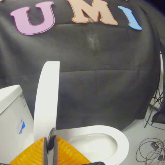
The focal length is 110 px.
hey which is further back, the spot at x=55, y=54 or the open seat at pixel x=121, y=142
the spot at x=55, y=54
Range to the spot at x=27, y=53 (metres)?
0.63 metres
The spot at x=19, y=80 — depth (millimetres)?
648 millimetres
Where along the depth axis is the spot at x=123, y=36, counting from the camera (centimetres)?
72 centimetres
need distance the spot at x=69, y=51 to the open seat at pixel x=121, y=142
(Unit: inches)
27 inches
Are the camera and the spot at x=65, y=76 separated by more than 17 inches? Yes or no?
yes
